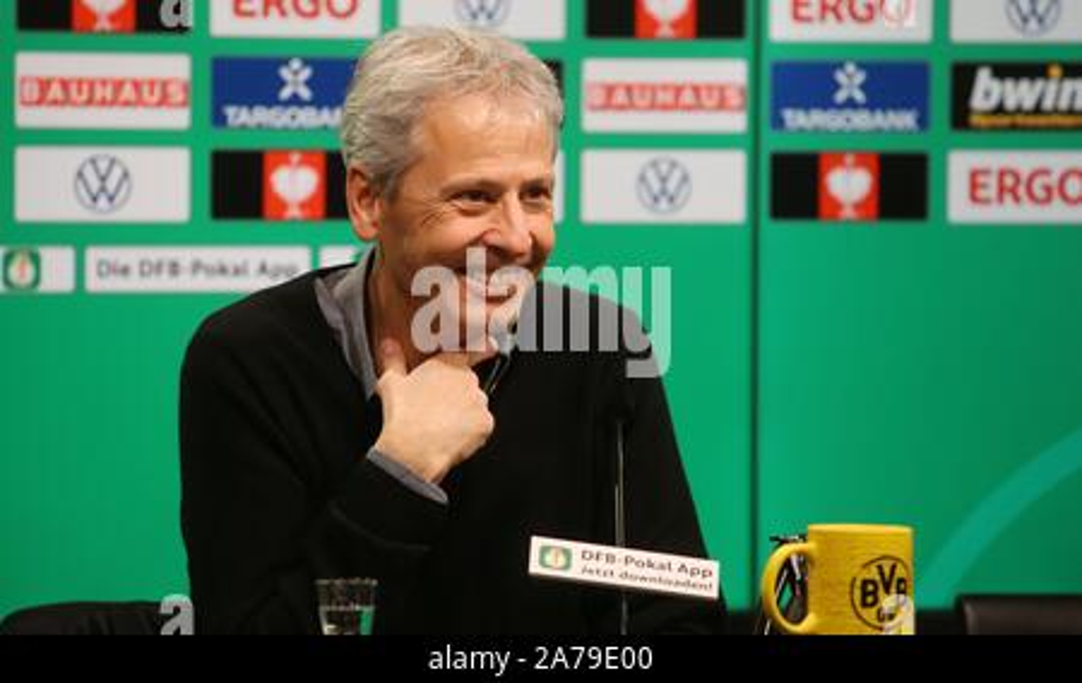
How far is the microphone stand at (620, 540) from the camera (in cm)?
546.2
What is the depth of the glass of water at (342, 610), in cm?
524.9
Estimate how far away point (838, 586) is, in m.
5.335
